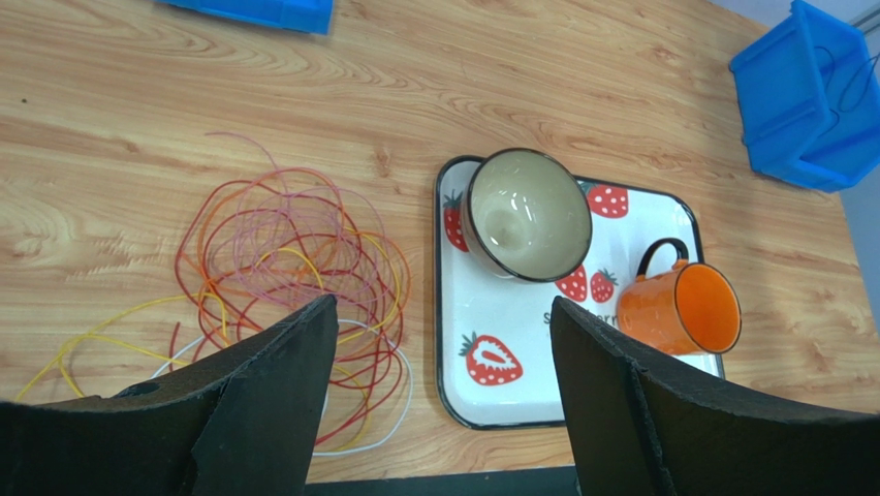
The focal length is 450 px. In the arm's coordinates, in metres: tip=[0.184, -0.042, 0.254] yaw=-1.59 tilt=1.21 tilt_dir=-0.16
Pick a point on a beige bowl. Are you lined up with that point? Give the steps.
Beige bowl: at (527, 222)
Going straight down, the gripper lands at: (335, 358)
Gap right in the image ≈ 0.177 m
Gap up in the image ≈ 0.142 m
Image right, in the arm's axes = (cos(yaw), sin(yaw)) = (cos(-1.59), sin(-1.59)) = (-0.019, -1.000)
Image up, in the arm's axes = (-sin(yaw), cos(yaw)) = (1.000, -0.019)
Move = gap right · image right + gap up · image up = 0.177 · (-0.019, -1.000) + 0.142 · (1.000, -0.019) = (0.139, -0.180) m
New position = tip + move = (0.184, -0.042) + (0.139, -0.180) = (0.323, -0.222) m
Length of the move = √(0.139² + (-0.180)²) = 0.227 m
Lined up (within 0.02 m)? 0.227 ≥ 0.02, so no
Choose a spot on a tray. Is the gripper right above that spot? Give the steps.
Tray: at (499, 392)
Going straight down, the gripper lands at: (335, 358)
Gap right in the image ≈ 0.153 m
Gap up in the image ≈ -0.024 m
Image right, in the arm's axes = (cos(yaw), sin(yaw)) = (cos(-1.59), sin(-1.59)) = (-0.019, -1.000)
Image up, in the arm's axes = (-sin(yaw), cos(yaw)) = (1.000, -0.019)
Move = gap right · image right + gap up · image up = 0.153 · (-0.019, -1.000) + (-0.024) · (1.000, -0.019) = (-0.027, -0.153) m
New position = tip + move = (0.184, -0.042) + (-0.027, -0.153) = (0.157, -0.195) m
Length of the move = √((-0.027)² + (-0.153)²) = 0.155 m
Lined up (within 0.02 m)? 0.155 ≥ 0.02, so no
